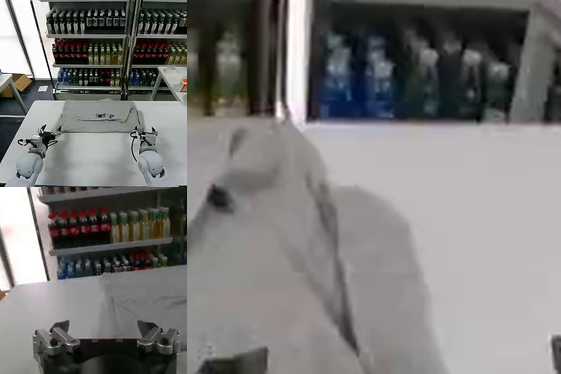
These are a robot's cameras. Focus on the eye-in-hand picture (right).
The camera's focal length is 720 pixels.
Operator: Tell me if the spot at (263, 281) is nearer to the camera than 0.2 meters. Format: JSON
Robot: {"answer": false}
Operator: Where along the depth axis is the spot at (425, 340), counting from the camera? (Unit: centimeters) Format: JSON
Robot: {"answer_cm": 30.2}
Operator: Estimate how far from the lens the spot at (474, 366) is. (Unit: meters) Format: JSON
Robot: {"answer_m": 0.291}
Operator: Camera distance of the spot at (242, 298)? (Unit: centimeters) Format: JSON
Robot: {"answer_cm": 31.3}
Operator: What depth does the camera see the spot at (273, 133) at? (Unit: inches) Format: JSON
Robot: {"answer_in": 18.2}
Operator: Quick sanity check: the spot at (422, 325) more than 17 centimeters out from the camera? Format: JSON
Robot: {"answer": true}
